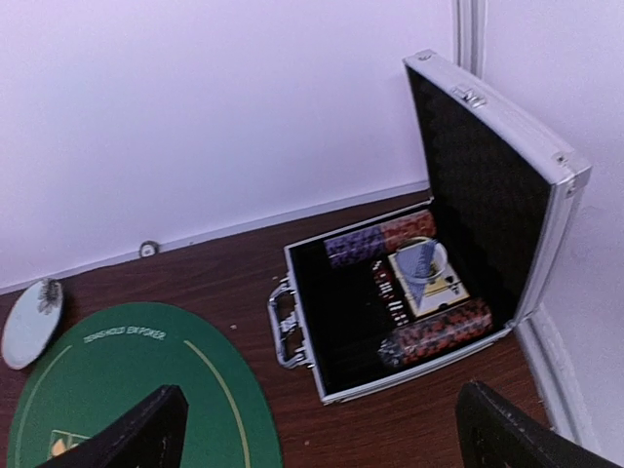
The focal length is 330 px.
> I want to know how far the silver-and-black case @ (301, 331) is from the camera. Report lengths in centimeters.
35.8 centimeters
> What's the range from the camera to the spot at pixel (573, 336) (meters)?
0.277 meters
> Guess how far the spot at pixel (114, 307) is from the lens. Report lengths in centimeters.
45.5 centimeters
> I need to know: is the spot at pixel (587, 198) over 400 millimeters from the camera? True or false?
False
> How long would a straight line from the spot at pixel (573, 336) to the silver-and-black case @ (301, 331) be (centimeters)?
31.2 centimeters
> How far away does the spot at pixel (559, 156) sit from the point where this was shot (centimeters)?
16.0 centimeters
